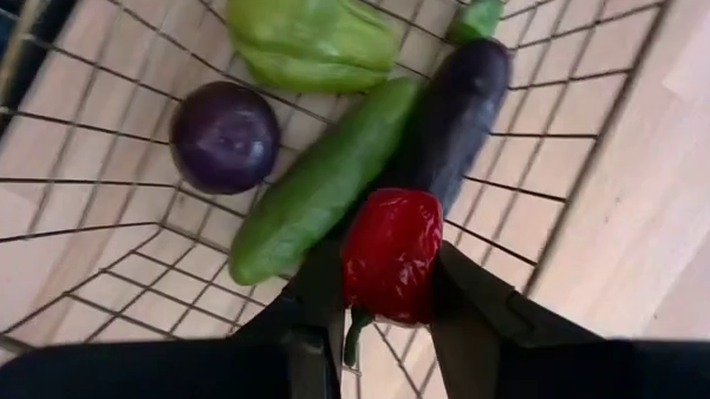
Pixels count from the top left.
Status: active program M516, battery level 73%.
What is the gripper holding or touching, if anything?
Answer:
It is holding a shiny red item with a green stem, which looks like a pepper.
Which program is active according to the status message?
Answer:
The active program is M516.
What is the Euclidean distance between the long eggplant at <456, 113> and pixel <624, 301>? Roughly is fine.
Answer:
Looks like 21 cm.
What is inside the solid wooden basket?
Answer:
The basket isn't solid wood; it is an open wire one, and it has several vegetables in it.
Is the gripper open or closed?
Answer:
Closed around an object
